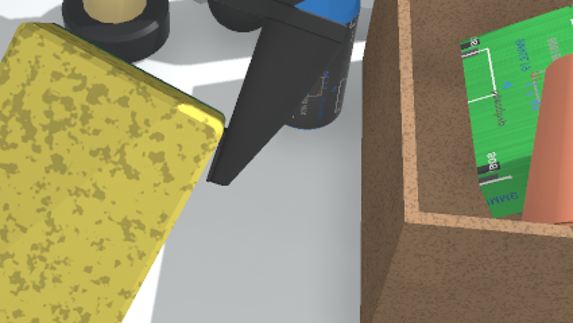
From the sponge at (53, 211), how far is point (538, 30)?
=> 50.6 centimetres
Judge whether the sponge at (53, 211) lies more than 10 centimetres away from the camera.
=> yes
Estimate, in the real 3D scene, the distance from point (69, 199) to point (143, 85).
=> 4.1 centimetres
